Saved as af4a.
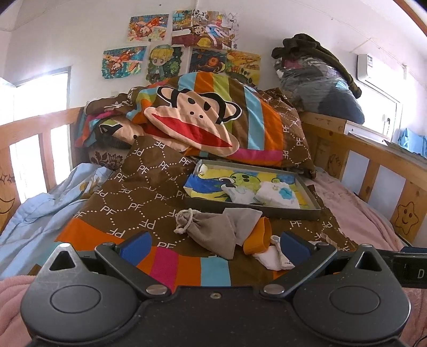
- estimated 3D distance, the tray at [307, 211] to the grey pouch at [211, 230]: 259 mm
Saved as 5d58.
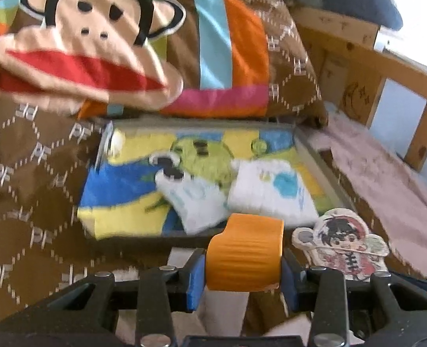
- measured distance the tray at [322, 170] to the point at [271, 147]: 109 mm
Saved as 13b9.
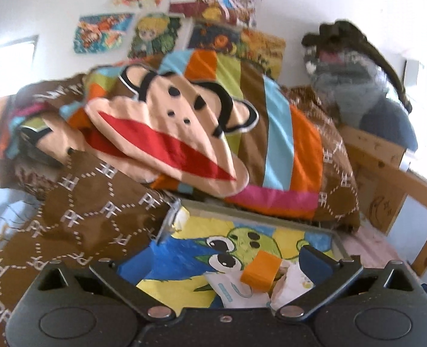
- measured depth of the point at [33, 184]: 384 mm
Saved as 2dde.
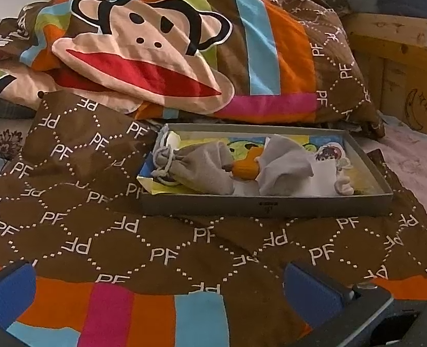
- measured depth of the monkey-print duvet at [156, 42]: 715 mm
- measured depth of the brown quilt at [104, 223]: 478 mm
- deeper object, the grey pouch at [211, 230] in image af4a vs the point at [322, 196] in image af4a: The point at [322, 196] in image af4a
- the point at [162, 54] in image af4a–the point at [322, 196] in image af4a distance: 1395 mm
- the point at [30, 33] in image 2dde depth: 716 mm
